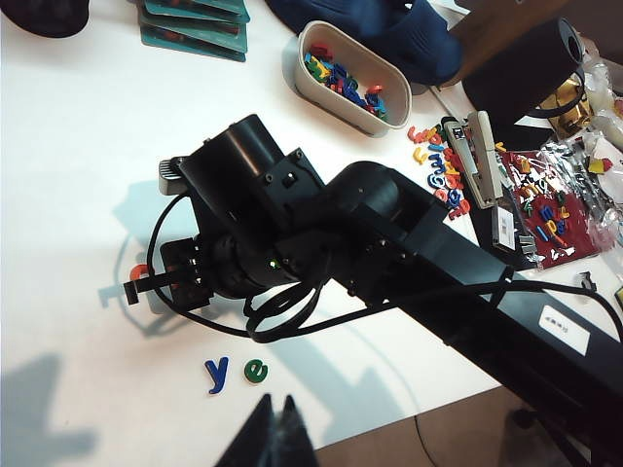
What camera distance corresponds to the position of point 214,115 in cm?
53.6

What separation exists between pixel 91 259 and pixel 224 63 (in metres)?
0.30

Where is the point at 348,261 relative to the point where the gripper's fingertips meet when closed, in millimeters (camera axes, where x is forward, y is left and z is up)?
(140, -25, 24)

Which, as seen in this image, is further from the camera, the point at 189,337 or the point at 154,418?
the point at 189,337

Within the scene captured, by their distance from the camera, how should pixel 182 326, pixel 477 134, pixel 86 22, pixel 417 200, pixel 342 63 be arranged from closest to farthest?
pixel 417 200, pixel 182 326, pixel 86 22, pixel 342 63, pixel 477 134

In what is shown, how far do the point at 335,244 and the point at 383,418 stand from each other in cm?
36.8

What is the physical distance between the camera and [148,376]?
410 millimetres

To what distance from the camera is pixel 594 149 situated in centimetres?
100.0

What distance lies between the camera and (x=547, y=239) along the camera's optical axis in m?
0.81

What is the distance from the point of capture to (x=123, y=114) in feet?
1.56

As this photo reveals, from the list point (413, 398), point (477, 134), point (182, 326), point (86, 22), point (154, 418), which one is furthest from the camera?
point (477, 134)

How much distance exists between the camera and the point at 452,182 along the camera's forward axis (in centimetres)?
73.0

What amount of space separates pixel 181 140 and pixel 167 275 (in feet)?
0.69

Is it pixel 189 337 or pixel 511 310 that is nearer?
pixel 511 310

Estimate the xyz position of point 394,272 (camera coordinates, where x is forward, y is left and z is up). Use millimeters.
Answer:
(227, -39, -20)

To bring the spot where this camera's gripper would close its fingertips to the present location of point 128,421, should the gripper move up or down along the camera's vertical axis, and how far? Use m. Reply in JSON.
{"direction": "down", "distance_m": 0.127}

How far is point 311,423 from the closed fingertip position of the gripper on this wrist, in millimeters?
416

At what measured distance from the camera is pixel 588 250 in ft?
2.85

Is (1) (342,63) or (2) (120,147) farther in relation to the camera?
(1) (342,63)

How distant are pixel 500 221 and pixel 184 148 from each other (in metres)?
0.52

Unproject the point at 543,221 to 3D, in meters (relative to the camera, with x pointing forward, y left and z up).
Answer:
(0.819, -0.412, 0.025)

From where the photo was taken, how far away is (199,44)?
0.56 m

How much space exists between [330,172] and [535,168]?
0.49 metres

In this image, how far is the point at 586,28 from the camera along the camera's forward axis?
1.05 meters

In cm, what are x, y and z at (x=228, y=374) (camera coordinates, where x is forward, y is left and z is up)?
(44.7, 9.3, -14.1)

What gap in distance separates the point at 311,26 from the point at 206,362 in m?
0.45

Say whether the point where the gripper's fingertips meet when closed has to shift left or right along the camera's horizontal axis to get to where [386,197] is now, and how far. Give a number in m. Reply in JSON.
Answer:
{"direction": "right", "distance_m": 0.045}
